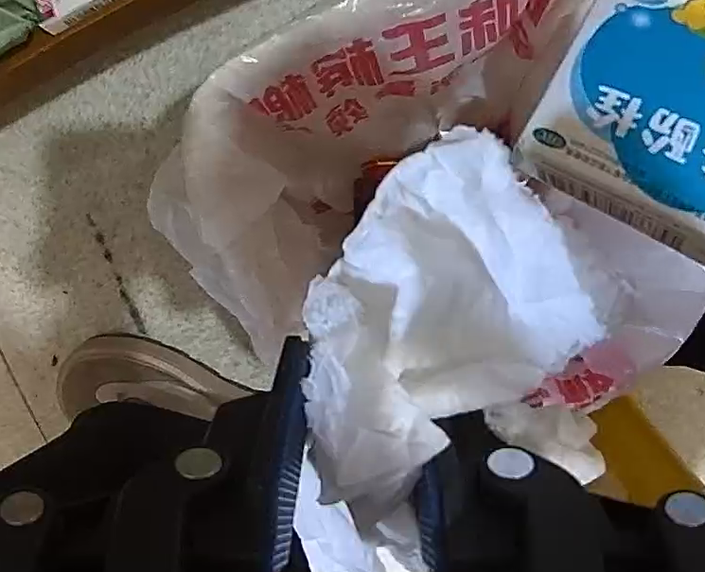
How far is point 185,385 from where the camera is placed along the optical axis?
1.451ft

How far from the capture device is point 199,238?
262 mm

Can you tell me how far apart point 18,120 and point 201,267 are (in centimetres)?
33.1

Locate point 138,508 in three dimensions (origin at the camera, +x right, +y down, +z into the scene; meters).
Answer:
(-0.028, 0.030, 0.070)

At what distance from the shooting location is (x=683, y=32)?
100 mm

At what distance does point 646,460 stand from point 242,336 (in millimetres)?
342

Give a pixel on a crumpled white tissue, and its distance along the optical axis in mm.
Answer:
(456, 289), 92 mm

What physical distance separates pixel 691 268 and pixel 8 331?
0.555 m

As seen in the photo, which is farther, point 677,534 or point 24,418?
point 24,418

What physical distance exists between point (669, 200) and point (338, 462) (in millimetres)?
76

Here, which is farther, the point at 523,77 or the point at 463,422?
the point at 523,77

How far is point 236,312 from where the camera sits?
0.275 m

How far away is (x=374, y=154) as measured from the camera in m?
0.365

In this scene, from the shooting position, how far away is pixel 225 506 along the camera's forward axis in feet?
0.249

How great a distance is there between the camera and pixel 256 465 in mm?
82

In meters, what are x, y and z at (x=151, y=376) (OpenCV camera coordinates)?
(-0.157, 0.074, 0.436)

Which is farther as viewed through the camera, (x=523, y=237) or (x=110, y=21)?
(x=110, y=21)

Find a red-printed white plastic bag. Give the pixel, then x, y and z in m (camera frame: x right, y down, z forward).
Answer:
(362, 82), at (0.005, -0.103, 0.283)

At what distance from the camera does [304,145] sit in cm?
31.5
